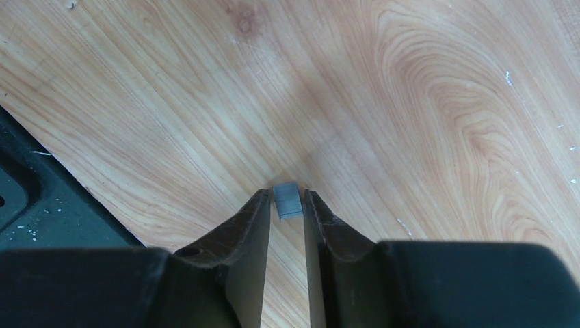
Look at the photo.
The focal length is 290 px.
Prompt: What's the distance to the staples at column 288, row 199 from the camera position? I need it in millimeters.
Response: About 151 mm from the camera.

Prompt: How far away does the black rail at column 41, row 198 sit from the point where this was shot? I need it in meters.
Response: Roughly 0.148 m.

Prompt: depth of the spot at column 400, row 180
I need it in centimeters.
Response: Roughly 15.1 cm.

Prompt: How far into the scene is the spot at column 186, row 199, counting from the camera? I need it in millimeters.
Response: Its depth is about 152 mm.

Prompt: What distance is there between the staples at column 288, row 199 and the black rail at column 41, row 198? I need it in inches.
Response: 5.0 in or so.

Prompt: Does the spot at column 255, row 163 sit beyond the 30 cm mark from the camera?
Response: no

